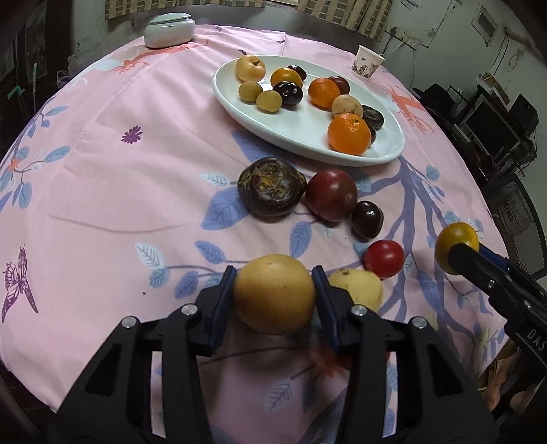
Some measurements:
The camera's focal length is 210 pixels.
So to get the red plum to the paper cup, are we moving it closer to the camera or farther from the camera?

Farther

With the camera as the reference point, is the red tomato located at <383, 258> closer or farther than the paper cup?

Closer

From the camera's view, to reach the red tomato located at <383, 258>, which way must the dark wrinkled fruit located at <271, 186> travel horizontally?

Right

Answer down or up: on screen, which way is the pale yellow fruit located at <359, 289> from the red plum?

Down

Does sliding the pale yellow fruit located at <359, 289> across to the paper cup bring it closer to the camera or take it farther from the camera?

Farther

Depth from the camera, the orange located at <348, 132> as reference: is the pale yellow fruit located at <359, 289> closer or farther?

Closer

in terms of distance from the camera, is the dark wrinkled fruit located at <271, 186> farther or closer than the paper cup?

Closer

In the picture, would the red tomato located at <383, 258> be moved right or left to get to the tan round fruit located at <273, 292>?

Left

